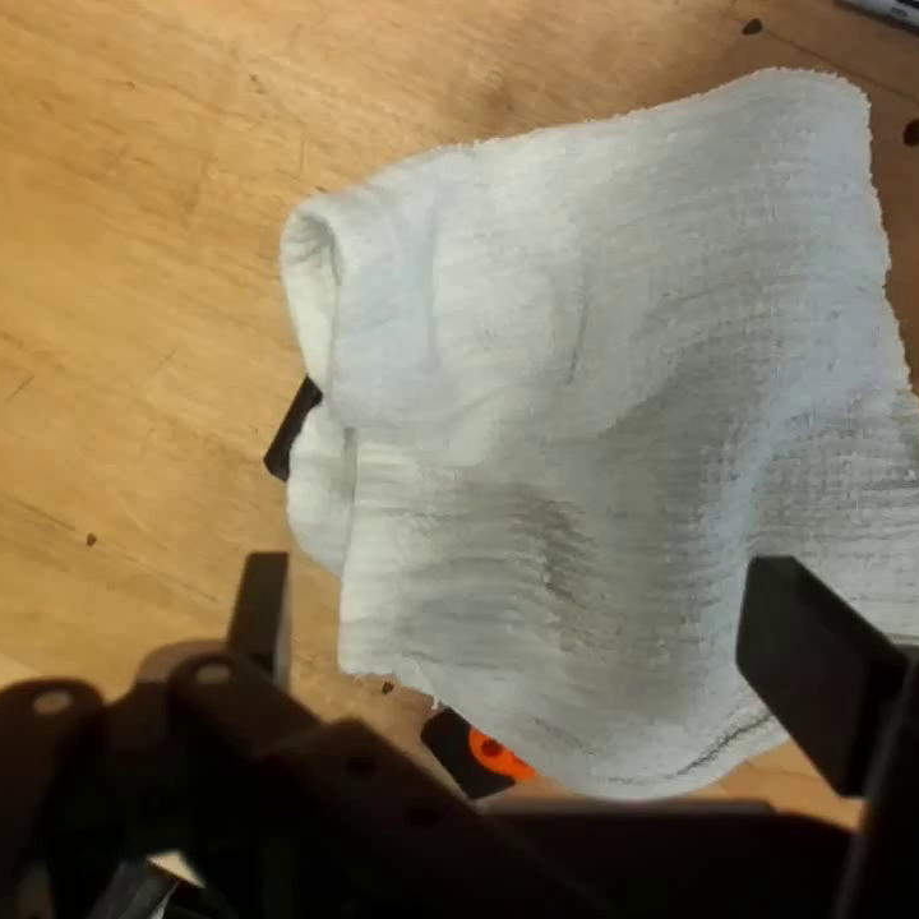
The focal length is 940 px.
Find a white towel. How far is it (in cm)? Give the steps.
Location: (622, 416)
Opposite edges: (514, 138), (741, 759)
Size in pixels = √((741 - 514)² + (759 - 138)²) = 661 px
Actual size ≈ 16.8 cm
Distance = focal length × actual size / size in pixels = 940 × 16.8 / 661 = 23.9 cm
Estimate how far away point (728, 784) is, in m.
0.408
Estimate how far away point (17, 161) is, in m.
0.396
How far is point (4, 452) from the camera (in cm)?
43.2
